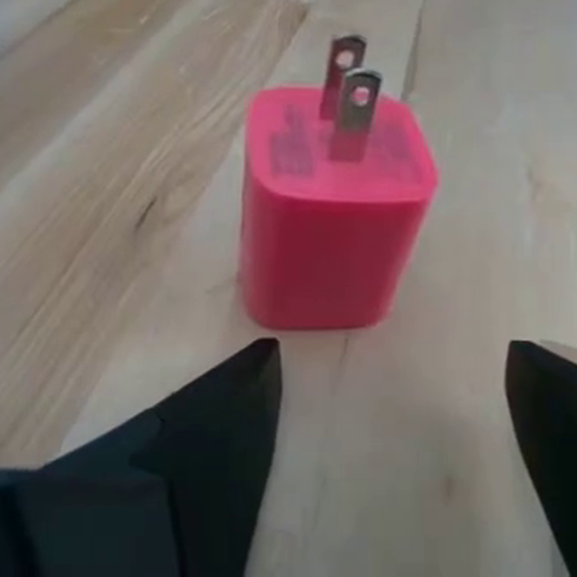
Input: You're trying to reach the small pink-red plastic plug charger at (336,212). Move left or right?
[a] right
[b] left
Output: b
